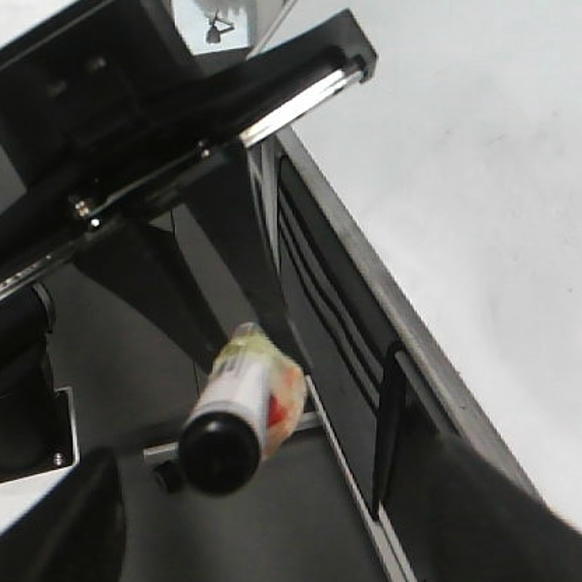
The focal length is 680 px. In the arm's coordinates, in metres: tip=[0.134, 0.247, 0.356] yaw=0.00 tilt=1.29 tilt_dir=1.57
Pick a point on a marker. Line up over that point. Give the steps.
Marker: pixel (230, 426)
Going straight down, the gripper lands at: (279, 492)
Offset right in the picture ≈ -0.008 m
Offset up in the picture ≈ 0.003 m
Picture right, in the arm's axes = (cos(yaw), sin(yaw)) = (cos(0.00), sin(0.00)) = (1.000, 0.000)
Picture up, in the arm's axes = (-sin(yaw), cos(yaw)) = (0.000, 1.000)
Move = offset right × picture right + offset up × picture up = -0.008 × (1.000, 0.000) + 0.003 × (0.000, 1.000) = (-0.008, 0.003) m
New position = tip + move = (0.134, 0.247) + (-0.008, 0.003) = (0.126, 0.250) m
Distance to move = √((-0.008)² + 0.003²) = 0.009 m
Lined up before moving (within 0.02 m)? 0.009 < 0.02, so yes
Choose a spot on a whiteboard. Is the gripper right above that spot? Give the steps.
Whiteboard: pixel (550, 195)
Going straight down, the gripper lands at: (279, 492)
Offset right in the picture ≈ 0.178 m
Offset up in the picture ≈ 0.314 m
Picture right, in the arm's axes = (cos(yaw), sin(yaw)) = (cos(0.00), sin(0.00)) = (1.000, 0.000)
Picture up, in the arm's axes = (-sin(yaw), cos(yaw)) = (0.000, 1.000)
Move = offset right × picture right + offset up × picture up = 0.178 × (1.000, 0.000) + 0.314 × (0.000, 1.000) = (0.178, 0.314) m
New position = tip + move = (0.134, 0.247) + (0.178, 0.314) = (0.312, 0.561) m
Distance to move = √(0.178² + 0.314²) = 0.361 m
Lined up (within 0.02 m)? 0.361 ≥ 0.02, so no
